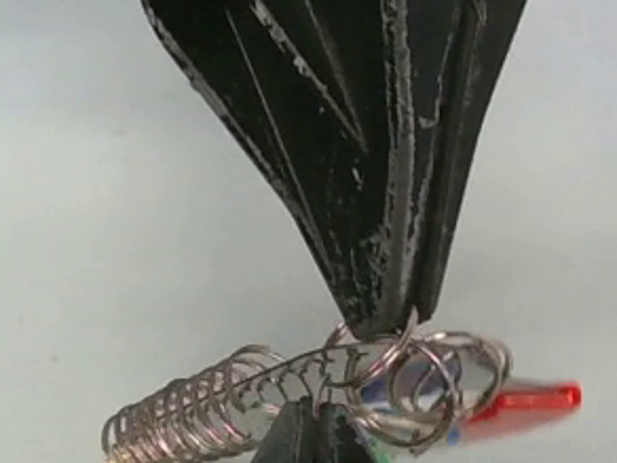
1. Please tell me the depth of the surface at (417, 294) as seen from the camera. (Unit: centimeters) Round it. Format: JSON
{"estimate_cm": 16}
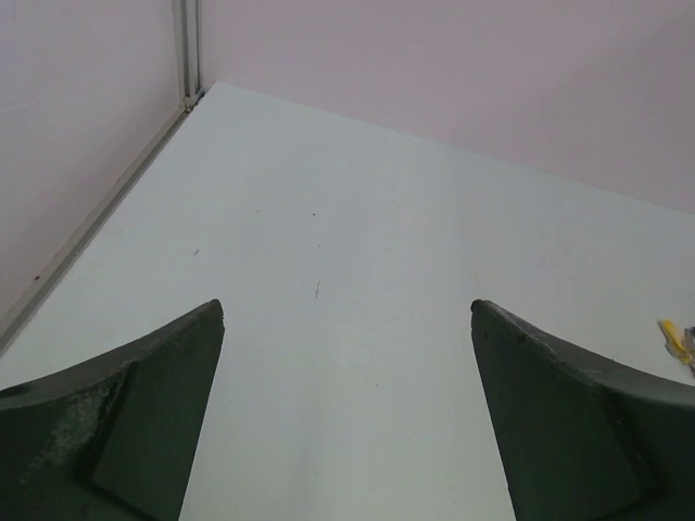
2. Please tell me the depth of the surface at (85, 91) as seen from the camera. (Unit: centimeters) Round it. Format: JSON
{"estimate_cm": 46}
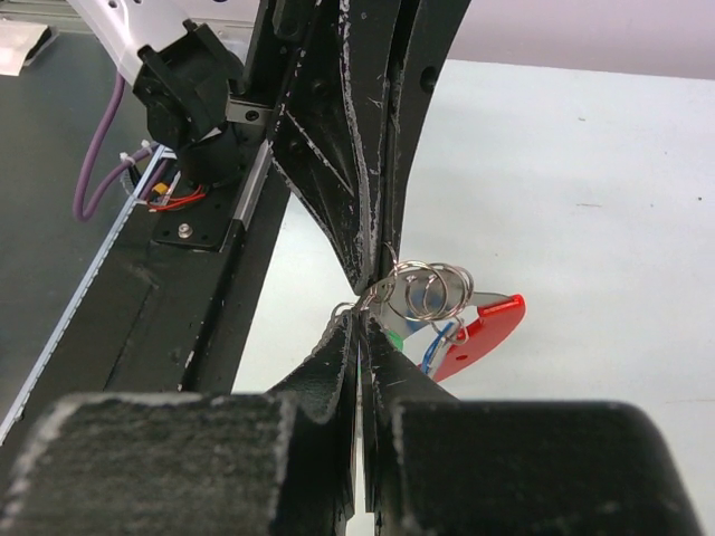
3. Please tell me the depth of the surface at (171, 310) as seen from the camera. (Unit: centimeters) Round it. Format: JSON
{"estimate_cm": 38}
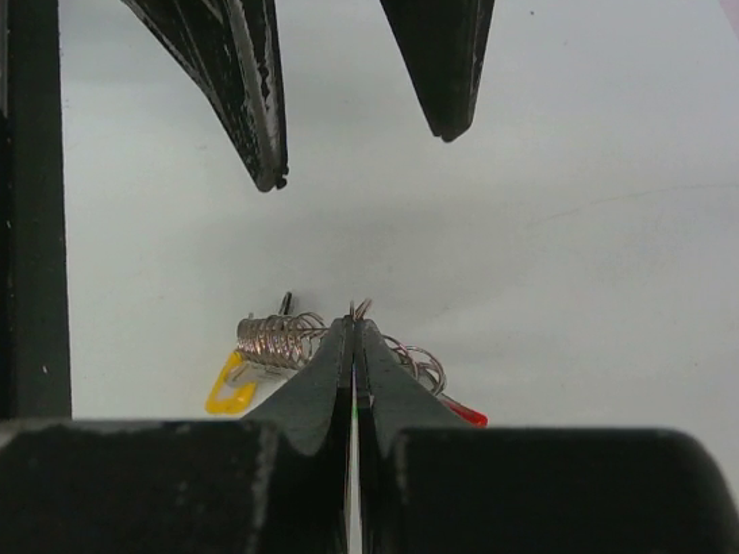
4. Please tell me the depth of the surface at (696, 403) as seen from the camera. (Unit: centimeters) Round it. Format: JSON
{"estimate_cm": 43}
